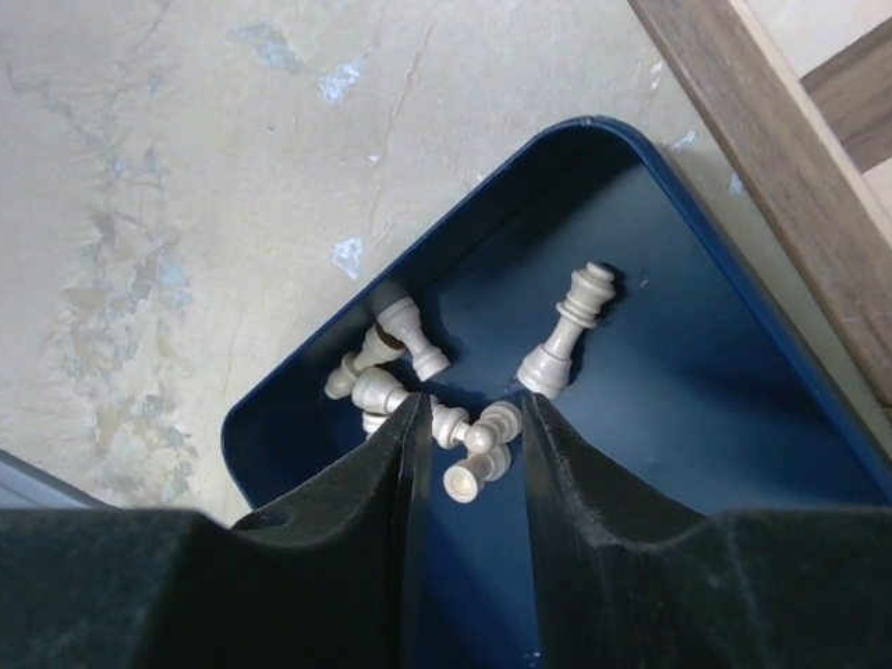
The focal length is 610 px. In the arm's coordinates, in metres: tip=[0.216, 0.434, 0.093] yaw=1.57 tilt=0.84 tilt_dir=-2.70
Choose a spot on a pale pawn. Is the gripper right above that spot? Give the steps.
Pale pawn: at (542, 375)
Where the gripper would land: (560, 361)
Offset right in the image ≈ -0.006 m
Offset up in the image ≈ -0.005 m
Image right, in the arm's axes = (cos(yaw), sin(yaw)) = (cos(1.57), sin(1.57)) = (0.001, 1.000)
Image up, in the arm's axes = (-sin(yaw), cos(yaw)) = (-1.000, 0.001)
Move = offset right · image right + offset up · image up = -0.006 · (0.001, 1.000) + (-0.005) · (-1.000, 0.001) = (0.005, -0.006) m
Goal = tip + move = (0.216, 0.434) + (0.005, -0.006) = (0.221, 0.428) m
Distance to move = √(0.005² + (-0.006)²) = 0.008 m
Lined up (within 0.02 m)? 0.008 < 0.02, so yes
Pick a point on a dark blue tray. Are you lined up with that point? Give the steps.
Dark blue tray: at (703, 400)
Where the gripper would land: (560, 361)
Offset right in the image ≈ 0.045 m
Offset up in the image ≈ -0.012 m
Image right, in the arm's axes = (cos(yaw), sin(yaw)) = (cos(1.57), sin(1.57)) = (0.001, 1.000)
Image up, in the arm's axes = (-sin(yaw), cos(yaw)) = (-1.000, 0.001)
Move = offset right · image right + offset up · image up = 0.045 · (0.001, 1.000) + (-0.012) · (-1.000, 0.001) = (0.012, 0.045) m
Goal = tip + move = (0.216, 0.434) + (0.012, 0.045) = (0.228, 0.479) m
Distance to move = √(0.012² + 0.045²) = 0.047 m
Lined up (within 0.02 m)? 0.047 ≥ 0.02, so no
